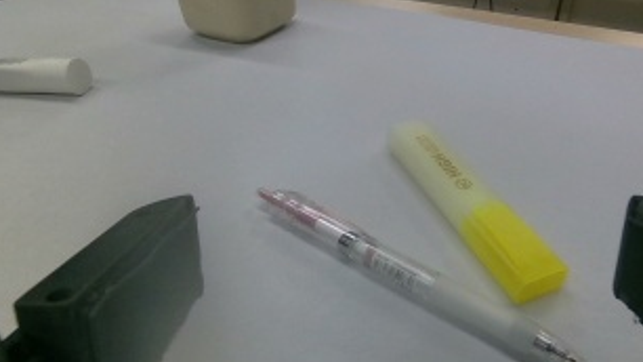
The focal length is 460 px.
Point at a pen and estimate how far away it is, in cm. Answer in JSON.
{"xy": [494, 323], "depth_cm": 15.7}
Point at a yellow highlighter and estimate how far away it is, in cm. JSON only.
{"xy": [524, 266], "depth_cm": 16.8}
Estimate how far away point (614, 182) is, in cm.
22.8
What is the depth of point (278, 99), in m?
0.302
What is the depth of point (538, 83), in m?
0.316
